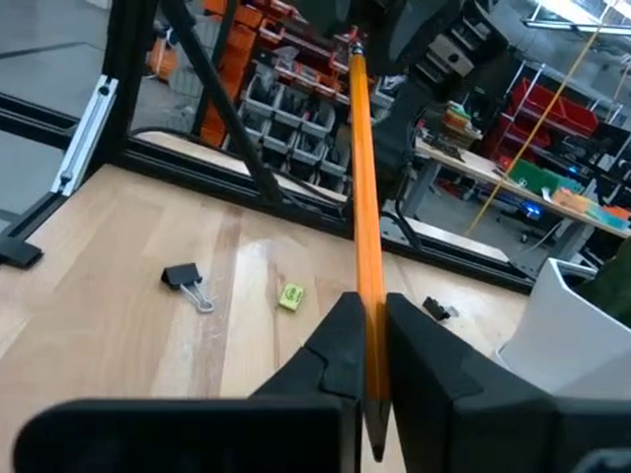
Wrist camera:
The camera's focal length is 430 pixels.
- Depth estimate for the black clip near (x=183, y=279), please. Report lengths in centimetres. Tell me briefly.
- Around 39.9 centimetres.
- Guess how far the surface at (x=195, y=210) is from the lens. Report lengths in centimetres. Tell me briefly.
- 53.7 centimetres or so.
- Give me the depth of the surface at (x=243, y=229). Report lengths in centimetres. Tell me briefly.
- Roughly 54.5 centimetres.
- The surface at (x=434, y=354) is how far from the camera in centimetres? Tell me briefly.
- Depth: 7.1 centimetres.
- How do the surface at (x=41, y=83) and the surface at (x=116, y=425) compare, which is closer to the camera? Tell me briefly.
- The nearer one is the surface at (x=116, y=425).
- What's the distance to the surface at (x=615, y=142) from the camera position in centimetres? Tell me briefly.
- I'd say 405.9 centimetres.
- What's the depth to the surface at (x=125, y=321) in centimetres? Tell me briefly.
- Maybe 34.0 centimetres.
